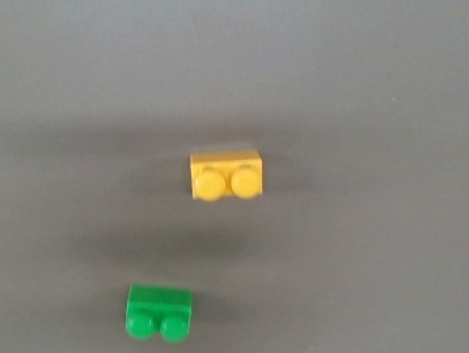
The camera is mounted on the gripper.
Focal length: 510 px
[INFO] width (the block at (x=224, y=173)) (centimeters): 4.0
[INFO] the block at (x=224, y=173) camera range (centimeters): 44.6
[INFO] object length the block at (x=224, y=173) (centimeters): 6.1
